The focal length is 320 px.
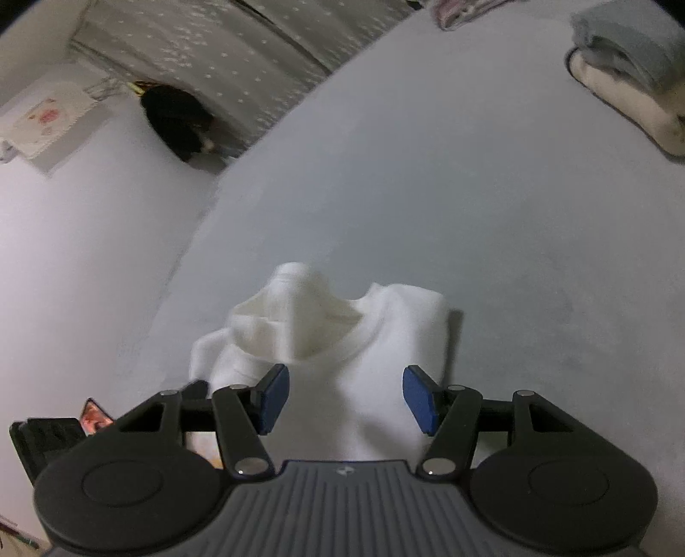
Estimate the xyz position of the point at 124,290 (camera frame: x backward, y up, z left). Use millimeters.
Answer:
(-1685, 47, 1411)

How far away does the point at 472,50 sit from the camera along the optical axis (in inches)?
15.81

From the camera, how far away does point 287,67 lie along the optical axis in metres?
1.927

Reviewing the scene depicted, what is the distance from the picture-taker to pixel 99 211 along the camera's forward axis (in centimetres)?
165.9

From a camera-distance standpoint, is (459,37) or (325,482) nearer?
(325,482)

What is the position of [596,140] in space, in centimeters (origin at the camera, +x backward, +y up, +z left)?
(-17.7, 13.1, -20.9)

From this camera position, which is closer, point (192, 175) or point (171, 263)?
point (171, 263)

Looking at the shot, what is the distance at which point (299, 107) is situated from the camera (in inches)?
48.69

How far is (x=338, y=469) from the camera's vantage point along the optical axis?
2.38 inches

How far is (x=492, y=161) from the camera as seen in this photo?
25.8 cm

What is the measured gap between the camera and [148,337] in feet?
3.720

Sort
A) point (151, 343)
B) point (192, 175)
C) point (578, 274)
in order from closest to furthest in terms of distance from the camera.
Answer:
point (578, 274), point (151, 343), point (192, 175)

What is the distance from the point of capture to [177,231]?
2150 millimetres

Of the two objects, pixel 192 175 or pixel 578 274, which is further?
pixel 192 175

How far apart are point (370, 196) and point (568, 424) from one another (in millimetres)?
358

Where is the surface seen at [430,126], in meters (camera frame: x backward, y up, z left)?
(-0.367, 0.226, -0.114)

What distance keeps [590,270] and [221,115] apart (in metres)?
2.905

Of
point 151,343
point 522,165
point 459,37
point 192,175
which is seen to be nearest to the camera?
point 522,165

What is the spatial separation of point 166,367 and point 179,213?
75.53 inches

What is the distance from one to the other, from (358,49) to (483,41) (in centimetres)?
191.2

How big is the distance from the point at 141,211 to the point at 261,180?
165.1cm

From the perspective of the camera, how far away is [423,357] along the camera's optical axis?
0.171 metres

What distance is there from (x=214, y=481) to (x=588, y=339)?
0.603 ft
